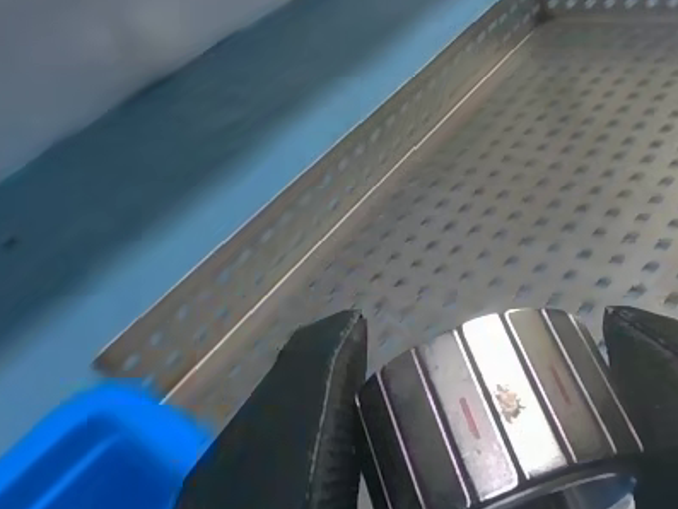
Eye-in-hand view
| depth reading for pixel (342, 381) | 8.8 cm |
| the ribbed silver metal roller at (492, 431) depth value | 8.1 cm |
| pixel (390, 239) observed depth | 34.5 cm |
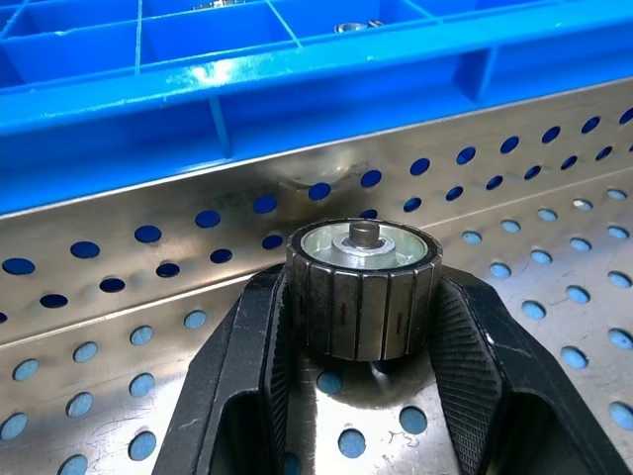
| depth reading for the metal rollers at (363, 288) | 7.6 cm |
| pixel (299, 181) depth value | 9.8 cm |
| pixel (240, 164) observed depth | 8.9 cm |
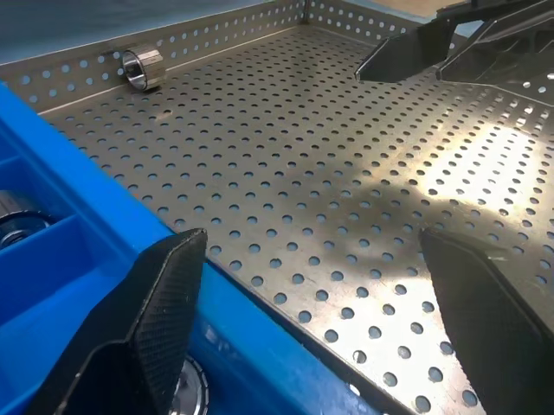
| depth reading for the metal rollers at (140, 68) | 30.7 cm |
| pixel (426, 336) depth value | 15.9 cm |
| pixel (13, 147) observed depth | 16.5 cm |
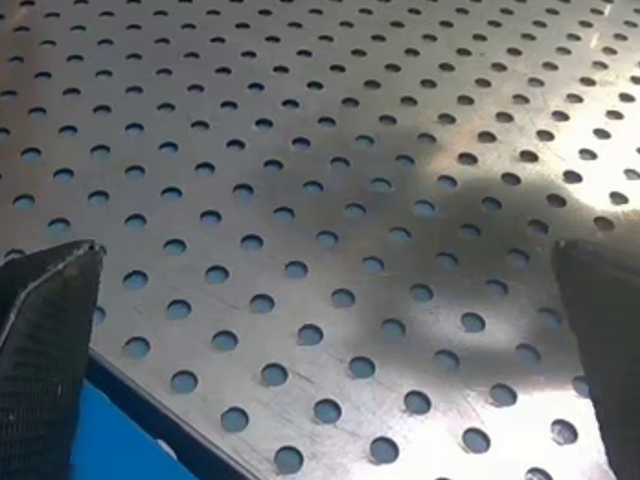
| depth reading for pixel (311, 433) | 16.3 cm |
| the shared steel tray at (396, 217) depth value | 21.8 cm |
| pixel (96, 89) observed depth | 24.6 cm |
